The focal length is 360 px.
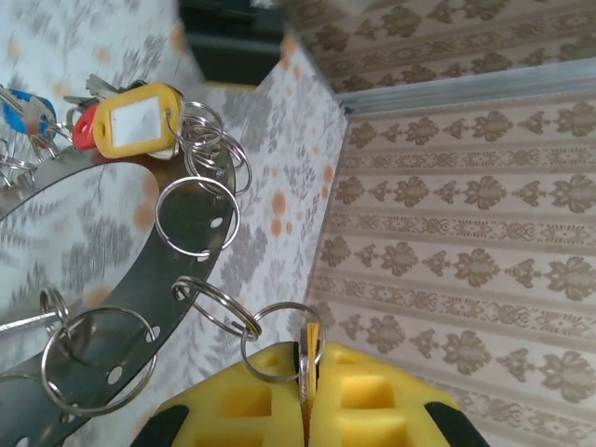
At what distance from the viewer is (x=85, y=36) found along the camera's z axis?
1.136ft

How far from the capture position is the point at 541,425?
50.3 cm

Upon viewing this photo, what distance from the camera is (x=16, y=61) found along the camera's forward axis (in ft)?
0.992

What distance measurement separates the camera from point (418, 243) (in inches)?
27.02

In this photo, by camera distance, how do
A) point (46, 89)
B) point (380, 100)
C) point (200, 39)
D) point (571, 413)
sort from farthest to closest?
point (380, 100), point (571, 413), point (46, 89), point (200, 39)

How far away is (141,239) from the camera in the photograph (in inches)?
16.13

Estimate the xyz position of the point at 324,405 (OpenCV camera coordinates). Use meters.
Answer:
(0.004, 0.032, 0.063)

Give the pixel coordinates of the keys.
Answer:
(82, 128)

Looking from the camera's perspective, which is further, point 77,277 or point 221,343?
point 221,343

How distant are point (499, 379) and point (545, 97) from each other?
514mm

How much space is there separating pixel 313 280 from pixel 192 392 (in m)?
0.695

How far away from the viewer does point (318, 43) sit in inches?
29.07

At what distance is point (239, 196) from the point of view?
54.2cm

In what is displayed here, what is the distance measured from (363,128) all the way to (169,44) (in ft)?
1.715

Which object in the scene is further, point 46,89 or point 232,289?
point 232,289

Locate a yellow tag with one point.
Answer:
(138, 120)

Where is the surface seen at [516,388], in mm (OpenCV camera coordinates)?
(319, 245, 532)

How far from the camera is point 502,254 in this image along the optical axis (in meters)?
0.609

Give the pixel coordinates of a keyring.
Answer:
[207,250]

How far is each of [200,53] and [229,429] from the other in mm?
211
